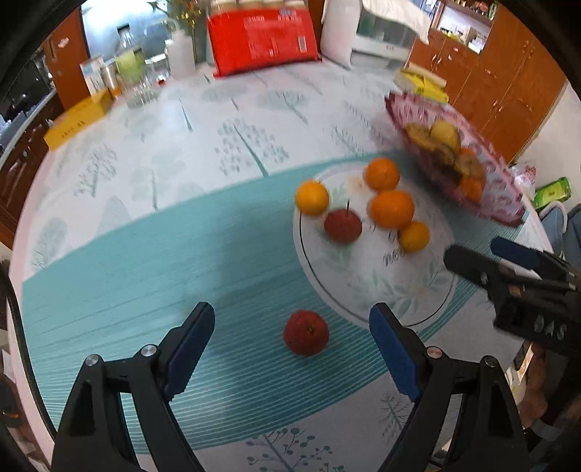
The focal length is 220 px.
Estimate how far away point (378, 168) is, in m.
0.223
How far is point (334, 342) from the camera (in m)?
0.170
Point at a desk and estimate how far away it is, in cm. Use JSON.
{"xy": [145, 182], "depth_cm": 22.5}
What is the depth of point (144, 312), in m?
0.163
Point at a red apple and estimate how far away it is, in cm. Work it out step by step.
Location: (306, 333)
Edges: (284, 327), (329, 338)
Size in pixels = sqrt((329 - 284)**2 + (338 - 327)**2) = 46 px
Actual size ~ 3.3 cm
Distance = focal length * actual size / size in pixels = 220 * 3.3 / 46 = 15.8 cm
